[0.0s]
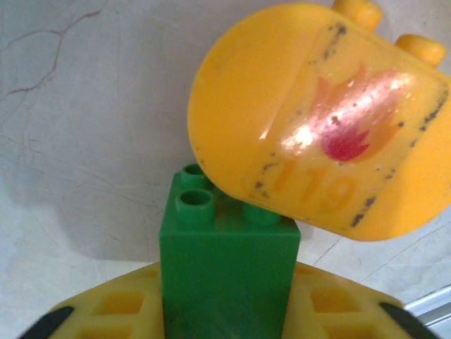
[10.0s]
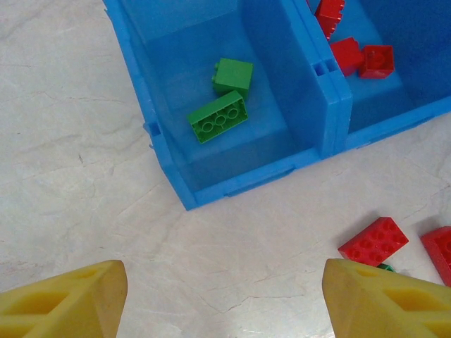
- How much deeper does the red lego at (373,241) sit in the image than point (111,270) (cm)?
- Just about 21.0 cm.
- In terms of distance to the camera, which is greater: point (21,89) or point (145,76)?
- Looks like point (21,89).
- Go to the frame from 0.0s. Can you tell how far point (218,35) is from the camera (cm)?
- 7.3 cm, roughly.
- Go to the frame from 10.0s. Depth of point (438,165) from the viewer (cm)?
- It's 32.1 cm away.
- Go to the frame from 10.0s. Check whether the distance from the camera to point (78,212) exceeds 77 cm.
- Nope
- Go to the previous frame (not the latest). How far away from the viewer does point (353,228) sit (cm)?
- The camera is 6.4 cm from point (353,228).
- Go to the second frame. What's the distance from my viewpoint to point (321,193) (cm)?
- Roughly 31.9 cm from the viewpoint.
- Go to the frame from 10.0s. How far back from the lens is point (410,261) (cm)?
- Roughly 30.5 cm.
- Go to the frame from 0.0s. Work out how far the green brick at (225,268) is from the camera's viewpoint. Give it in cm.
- Somewhere near 6.2 cm.
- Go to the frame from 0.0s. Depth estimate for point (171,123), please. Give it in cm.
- The camera is 8.2 cm from point (171,123).
